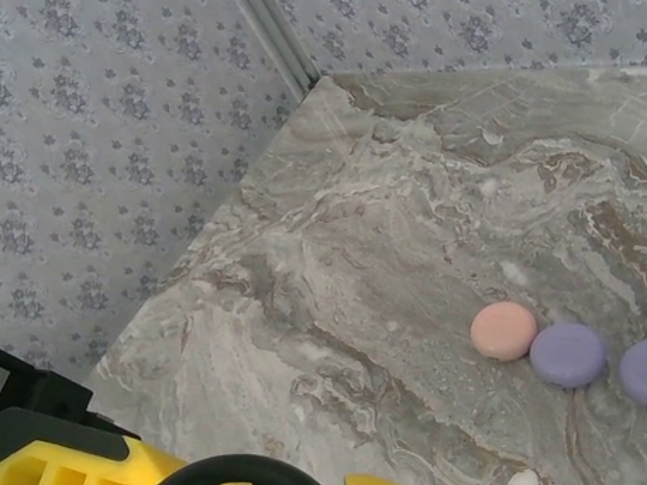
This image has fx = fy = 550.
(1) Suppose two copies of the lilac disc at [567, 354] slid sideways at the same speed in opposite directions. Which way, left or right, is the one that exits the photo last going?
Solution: Left.
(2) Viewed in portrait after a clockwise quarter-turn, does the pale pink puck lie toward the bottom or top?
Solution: Bottom.
